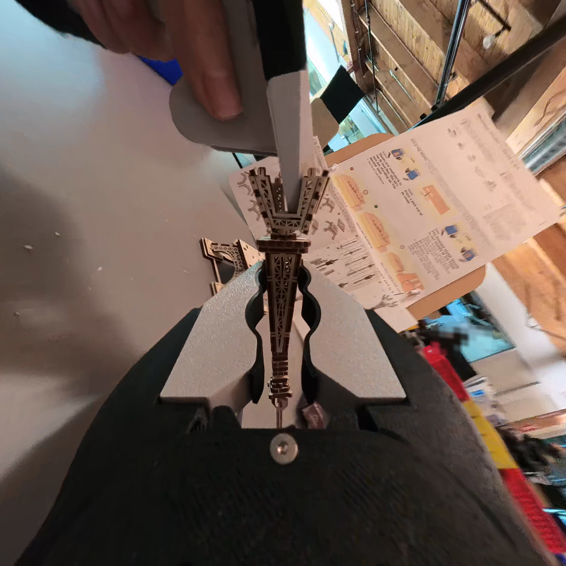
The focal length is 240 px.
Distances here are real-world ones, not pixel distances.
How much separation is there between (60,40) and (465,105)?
0.950 m

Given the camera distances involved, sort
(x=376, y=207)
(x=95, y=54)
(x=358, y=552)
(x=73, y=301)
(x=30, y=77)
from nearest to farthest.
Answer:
(x=358, y=552) < (x=73, y=301) < (x=30, y=77) < (x=95, y=54) < (x=376, y=207)

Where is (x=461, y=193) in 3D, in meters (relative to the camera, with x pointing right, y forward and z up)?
(0.332, 0.441, 0.166)

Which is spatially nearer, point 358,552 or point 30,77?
point 358,552

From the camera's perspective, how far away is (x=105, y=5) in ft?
0.304

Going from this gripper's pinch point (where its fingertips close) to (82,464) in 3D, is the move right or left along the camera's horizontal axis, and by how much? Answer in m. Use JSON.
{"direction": "left", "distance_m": 0.043}

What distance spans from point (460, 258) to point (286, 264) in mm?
423

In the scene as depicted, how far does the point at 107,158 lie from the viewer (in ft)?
0.708

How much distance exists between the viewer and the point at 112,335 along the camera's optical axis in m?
0.142

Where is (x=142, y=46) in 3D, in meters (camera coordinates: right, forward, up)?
(-0.061, 0.103, 0.102)

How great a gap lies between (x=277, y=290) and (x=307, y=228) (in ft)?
0.117

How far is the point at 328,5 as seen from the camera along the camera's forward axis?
498.6 centimetres

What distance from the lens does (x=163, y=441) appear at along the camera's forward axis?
0.054 metres

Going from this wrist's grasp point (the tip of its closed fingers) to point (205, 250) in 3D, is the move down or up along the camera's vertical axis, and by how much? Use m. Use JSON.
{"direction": "up", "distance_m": 0.020}

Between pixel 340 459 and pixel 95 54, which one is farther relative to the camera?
pixel 95 54

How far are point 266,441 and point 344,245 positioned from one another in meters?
0.369

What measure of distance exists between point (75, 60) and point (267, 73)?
0.319 metres

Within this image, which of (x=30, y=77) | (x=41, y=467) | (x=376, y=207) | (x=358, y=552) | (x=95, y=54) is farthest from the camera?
(x=376, y=207)

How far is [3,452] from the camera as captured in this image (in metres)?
0.090

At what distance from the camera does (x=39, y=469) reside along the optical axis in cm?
9.4

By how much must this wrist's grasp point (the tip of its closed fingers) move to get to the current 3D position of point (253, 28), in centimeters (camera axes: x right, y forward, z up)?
(-1.0, -7.0, 7.5)

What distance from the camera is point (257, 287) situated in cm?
10.6

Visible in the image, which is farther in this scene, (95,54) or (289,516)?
(95,54)

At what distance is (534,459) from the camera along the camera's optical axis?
1.651 meters

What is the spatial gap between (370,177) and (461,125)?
240 mm

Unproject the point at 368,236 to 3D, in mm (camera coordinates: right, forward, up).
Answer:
(152, 420, 83)

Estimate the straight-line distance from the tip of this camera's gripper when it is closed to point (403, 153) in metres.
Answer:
0.445
